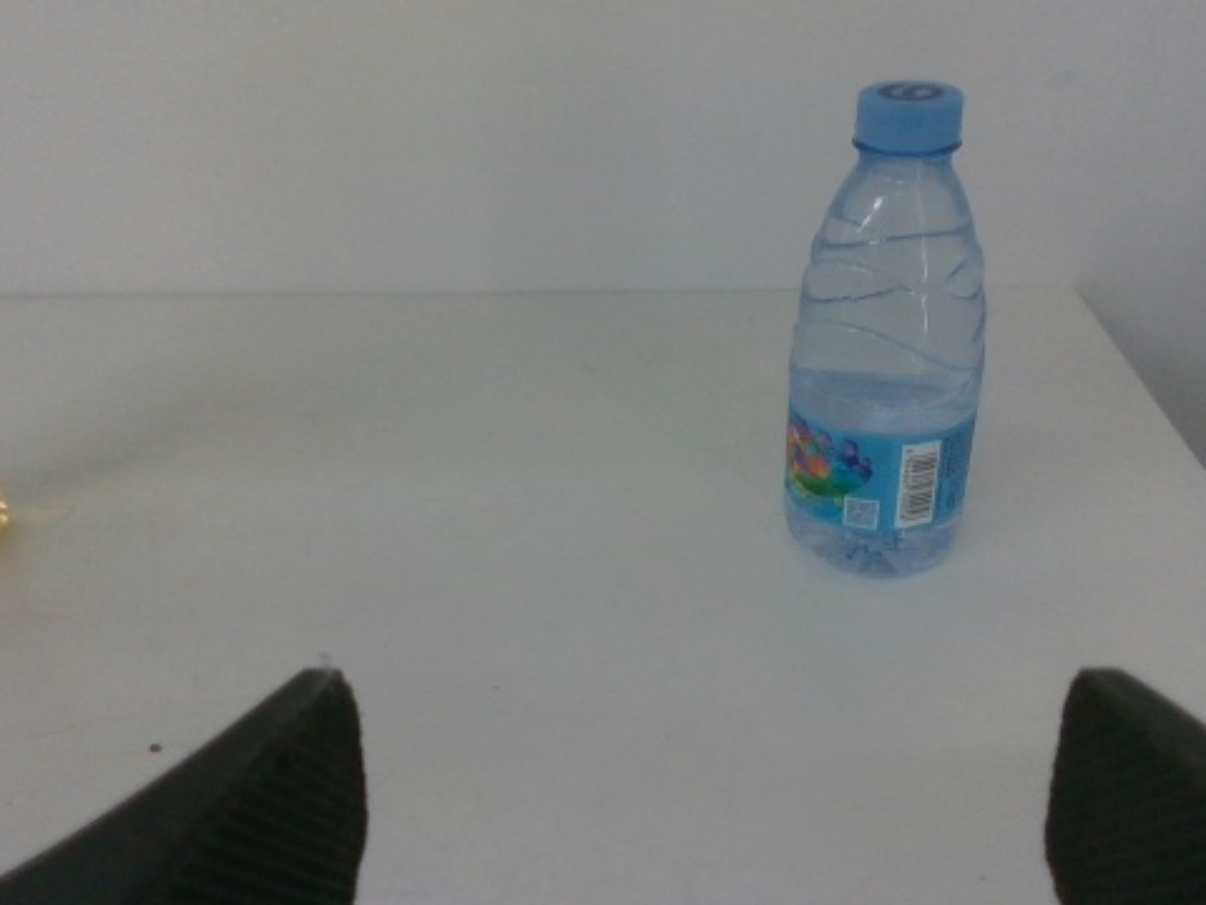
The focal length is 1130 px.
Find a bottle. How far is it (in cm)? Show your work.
Location: (885, 368)
Edges: (863, 574), (918, 82)
Size in the image = √((918 - 863)² + (574 - 82)²) = 495 px
True size ≈ 16.2 cm
Depth = focal length · true size / size in the image = 1130 · 16.2 / 495 = 37.0 cm
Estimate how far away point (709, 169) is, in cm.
59.0
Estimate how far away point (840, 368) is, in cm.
36.7
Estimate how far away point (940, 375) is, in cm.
36.2
